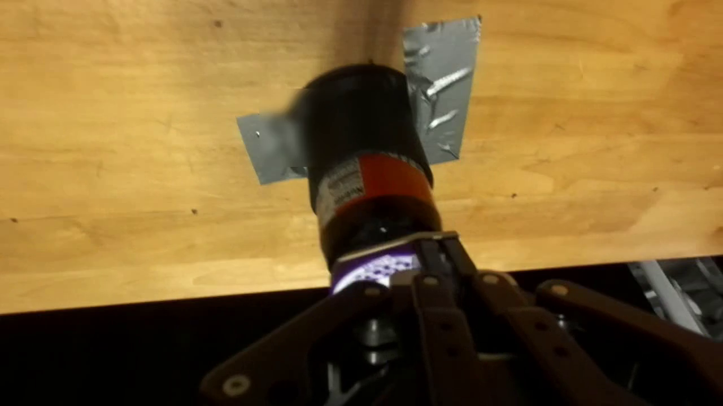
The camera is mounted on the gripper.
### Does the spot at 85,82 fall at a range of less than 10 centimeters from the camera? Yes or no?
no

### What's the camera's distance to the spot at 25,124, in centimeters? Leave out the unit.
26.6

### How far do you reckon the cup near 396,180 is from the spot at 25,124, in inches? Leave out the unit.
9.5

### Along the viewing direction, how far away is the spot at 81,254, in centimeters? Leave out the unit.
37.4

